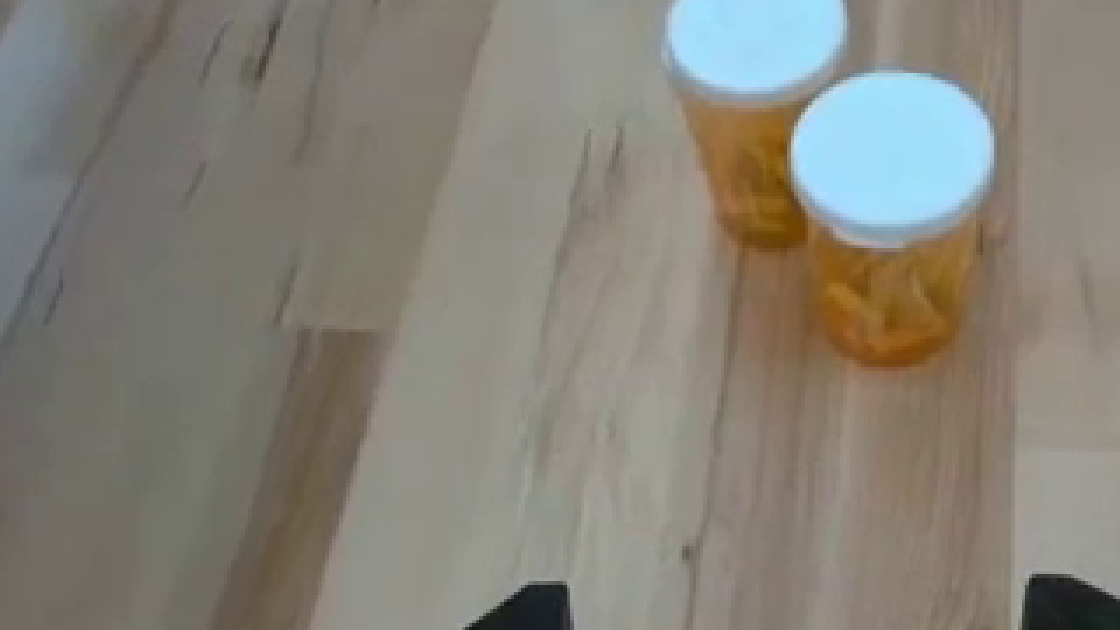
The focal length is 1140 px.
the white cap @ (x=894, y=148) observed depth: 253 millimeters
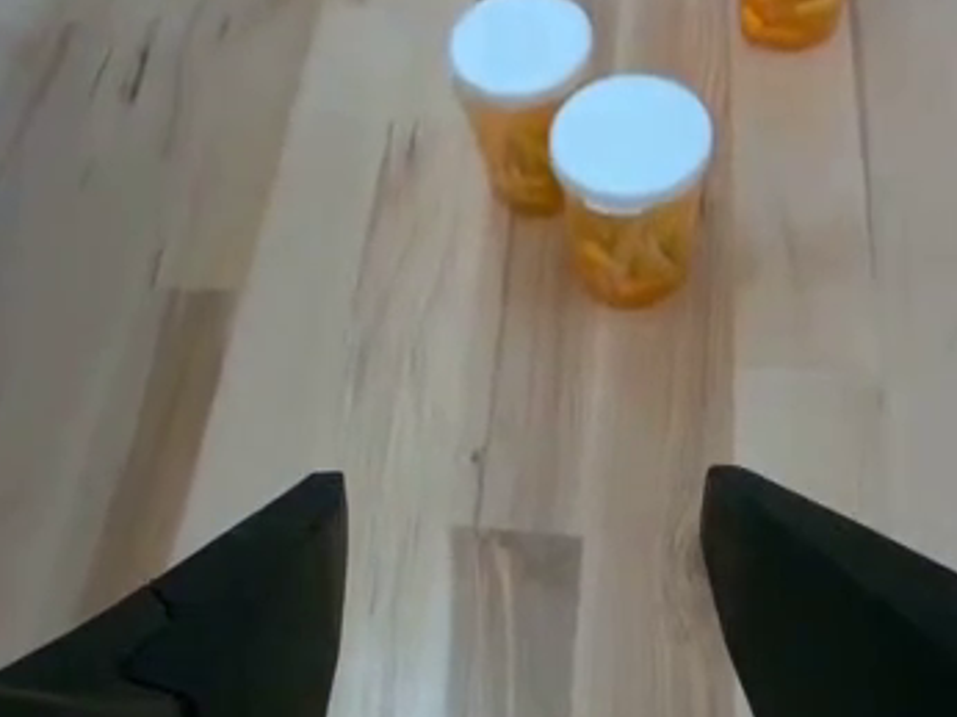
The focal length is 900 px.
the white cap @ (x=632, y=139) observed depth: 252 millimeters
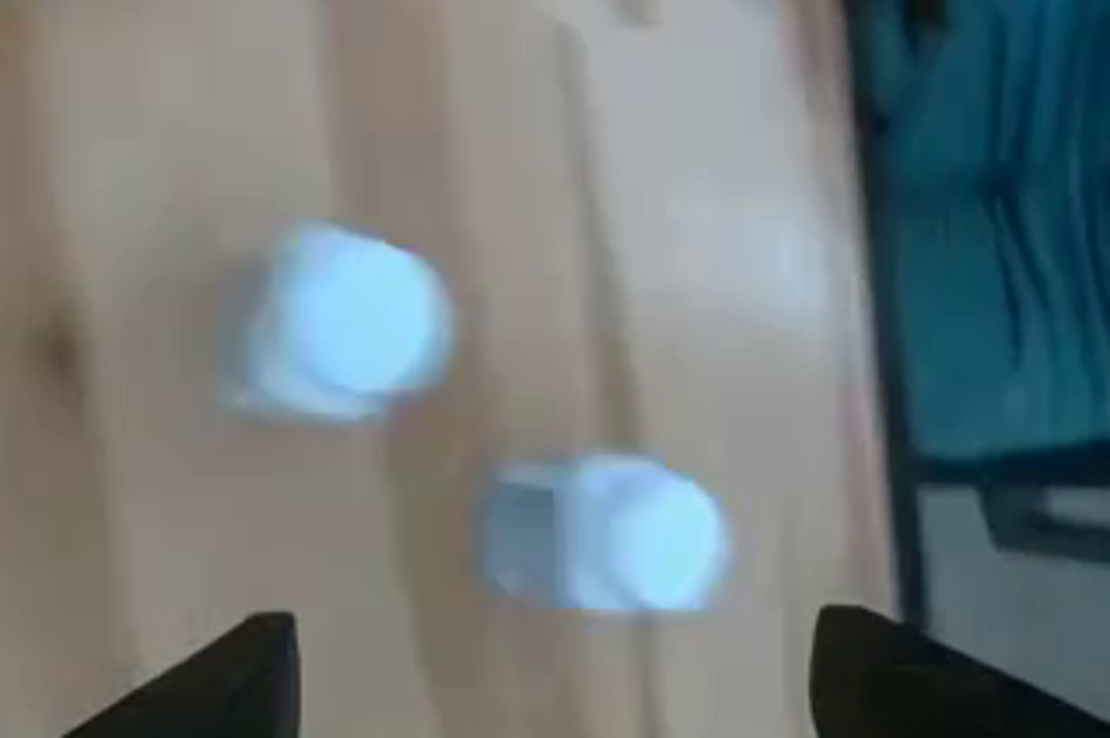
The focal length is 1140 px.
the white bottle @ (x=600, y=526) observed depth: 333 millimeters
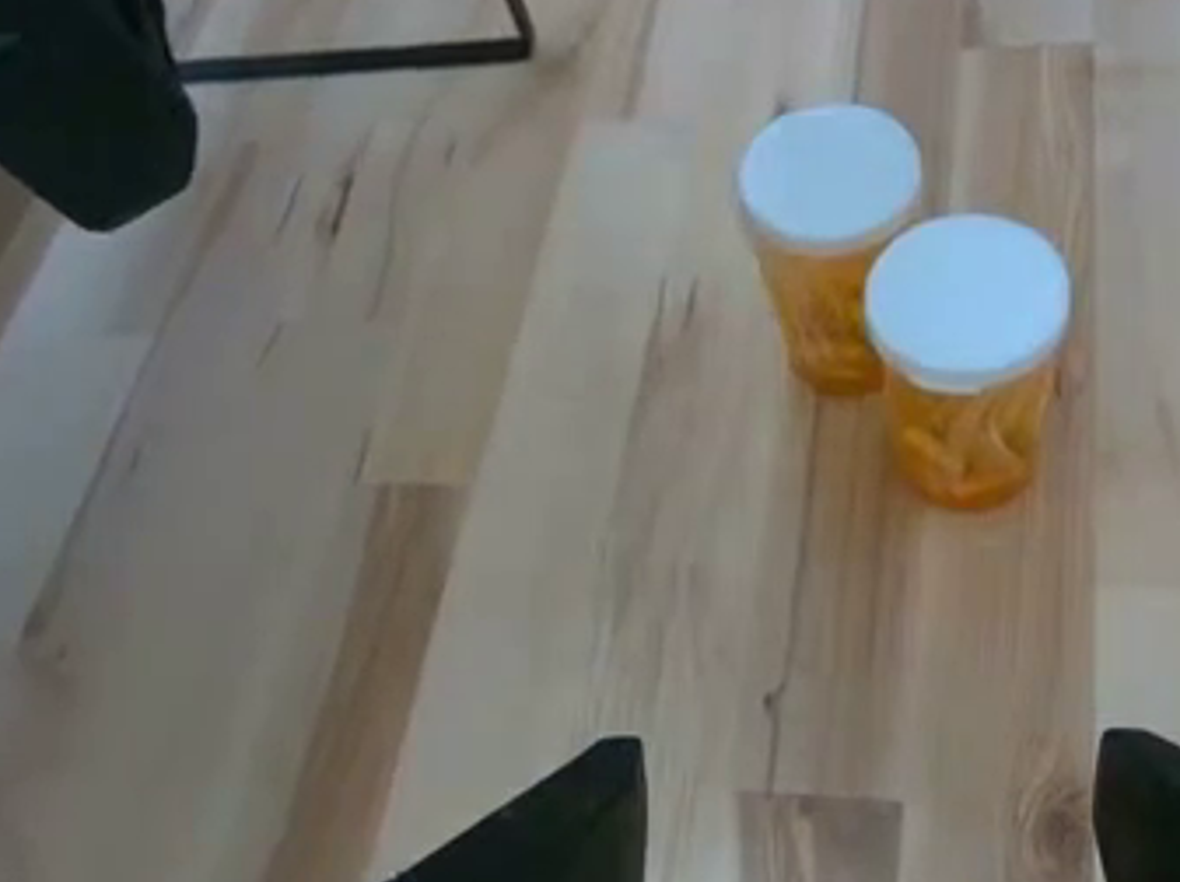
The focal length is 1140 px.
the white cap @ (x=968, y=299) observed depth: 252 millimeters
